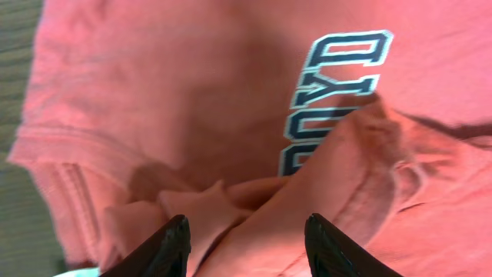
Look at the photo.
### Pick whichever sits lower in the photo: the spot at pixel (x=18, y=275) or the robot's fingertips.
the spot at pixel (x=18, y=275)

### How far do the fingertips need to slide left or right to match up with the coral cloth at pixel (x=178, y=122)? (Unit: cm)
left by 4.0cm

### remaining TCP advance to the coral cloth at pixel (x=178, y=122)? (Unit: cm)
~6.4cm

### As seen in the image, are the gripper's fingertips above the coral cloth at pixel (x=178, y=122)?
no

